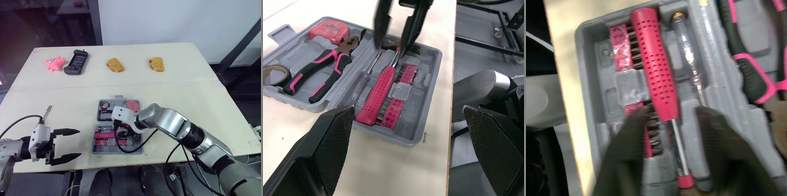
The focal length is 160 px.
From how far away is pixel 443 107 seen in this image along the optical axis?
237mm

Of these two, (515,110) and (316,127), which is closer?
(316,127)

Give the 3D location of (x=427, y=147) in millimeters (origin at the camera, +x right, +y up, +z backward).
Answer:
(39, -62, -194)

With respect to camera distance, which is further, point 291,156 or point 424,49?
point 424,49

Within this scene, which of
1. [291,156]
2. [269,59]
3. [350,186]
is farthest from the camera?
[269,59]

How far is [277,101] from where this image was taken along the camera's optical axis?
0.199m

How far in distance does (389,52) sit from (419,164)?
0.189m

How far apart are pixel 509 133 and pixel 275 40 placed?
309 millimetres

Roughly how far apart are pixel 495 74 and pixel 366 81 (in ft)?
0.975

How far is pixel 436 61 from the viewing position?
0.932 ft

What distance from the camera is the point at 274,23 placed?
1.007 feet

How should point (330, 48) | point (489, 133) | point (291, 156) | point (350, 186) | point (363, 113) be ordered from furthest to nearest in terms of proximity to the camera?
point (330, 48)
point (363, 113)
point (350, 186)
point (489, 133)
point (291, 156)

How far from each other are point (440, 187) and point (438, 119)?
86 millimetres

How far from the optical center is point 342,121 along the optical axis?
0.080m

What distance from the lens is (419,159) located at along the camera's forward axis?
0.183m

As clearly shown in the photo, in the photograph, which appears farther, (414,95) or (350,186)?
(414,95)

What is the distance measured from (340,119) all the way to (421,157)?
0.446ft

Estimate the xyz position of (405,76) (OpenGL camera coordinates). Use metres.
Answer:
(0.015, 0.031, -0.249)

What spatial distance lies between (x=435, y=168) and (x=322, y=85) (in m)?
0.177

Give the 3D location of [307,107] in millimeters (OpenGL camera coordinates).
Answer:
(-105, -13, -190)

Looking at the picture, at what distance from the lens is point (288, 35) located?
257 mm

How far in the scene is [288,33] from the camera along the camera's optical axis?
258 mm

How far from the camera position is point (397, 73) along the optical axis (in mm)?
257
